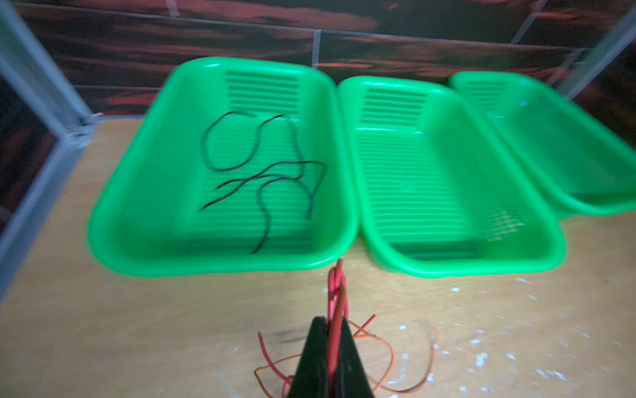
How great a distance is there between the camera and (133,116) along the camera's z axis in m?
0.45

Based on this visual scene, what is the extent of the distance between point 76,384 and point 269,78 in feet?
1.51

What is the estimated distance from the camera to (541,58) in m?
0.55

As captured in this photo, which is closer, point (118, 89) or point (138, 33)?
point (138, 33)

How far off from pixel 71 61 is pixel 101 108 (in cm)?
8.2

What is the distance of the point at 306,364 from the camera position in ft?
0.22

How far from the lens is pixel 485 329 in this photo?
0.30 meters

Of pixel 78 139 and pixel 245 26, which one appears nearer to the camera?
pixel 245 26

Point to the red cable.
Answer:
(335, 286)

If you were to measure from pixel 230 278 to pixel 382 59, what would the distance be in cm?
47.9

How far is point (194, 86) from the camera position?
0.39 metres

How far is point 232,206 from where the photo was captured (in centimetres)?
34.5

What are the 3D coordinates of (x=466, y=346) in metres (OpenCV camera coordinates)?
(0.178, 0.173, 0.288)

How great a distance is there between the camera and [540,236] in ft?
0.95

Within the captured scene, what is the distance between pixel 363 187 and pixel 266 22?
0.32 meters

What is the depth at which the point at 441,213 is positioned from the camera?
39.6cm

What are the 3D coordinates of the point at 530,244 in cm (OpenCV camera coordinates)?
(27.0, 5.2, 29.7)

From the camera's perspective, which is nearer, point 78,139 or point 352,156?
point 352,156
